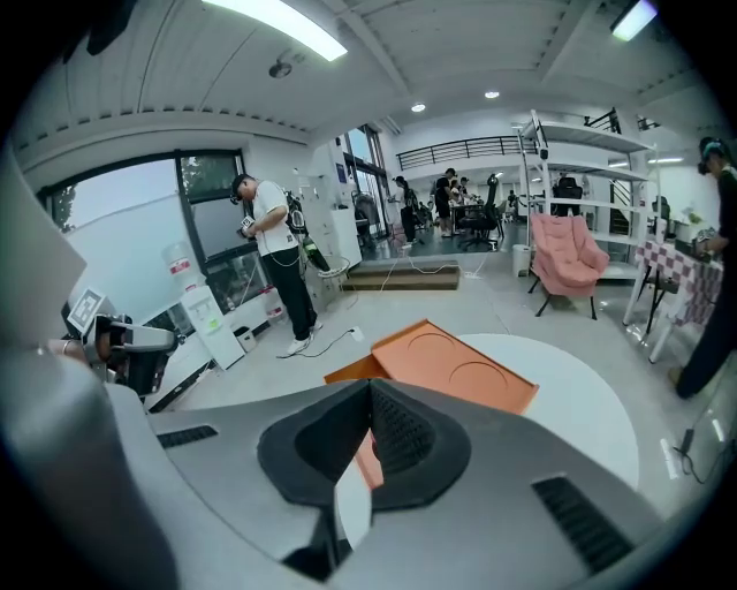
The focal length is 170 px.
Prompt: Depth of the person at (273, 259) from the viewer (m)? Leave out the unit.
Response: 1.43

Prompt: How far back from the lens is pixel (516, 288) (m)? Leave out the unit.
Response: 1.75

Prompt: Camera-to-lid at (451, 369) range (m)? Leave out the unit.
Response: 0.24

Prompt: Check if pixel (250, 285) is closer to camera than pixel (501, 348). (Y/N)
Response: N.

Prompt: Please tell me the depth of pixel (394, 165) as seen from the camera. I need it in m. Leave out the unit.
Response: 5.79

